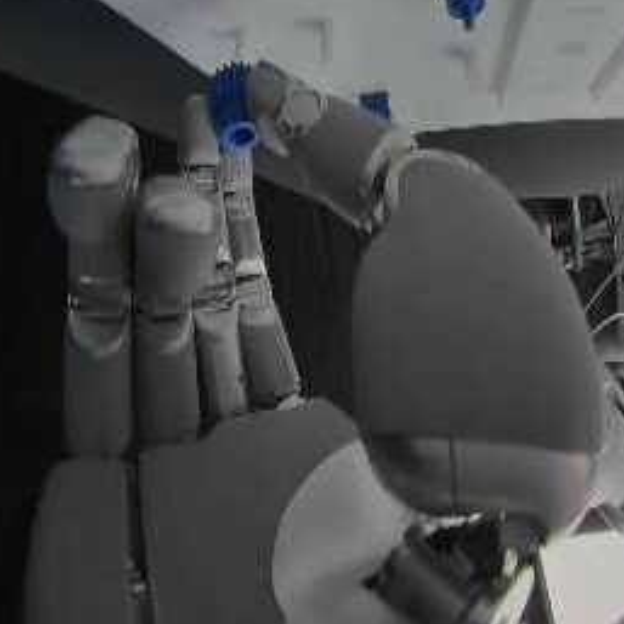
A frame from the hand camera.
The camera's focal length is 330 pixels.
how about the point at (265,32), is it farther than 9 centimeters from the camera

Yes.

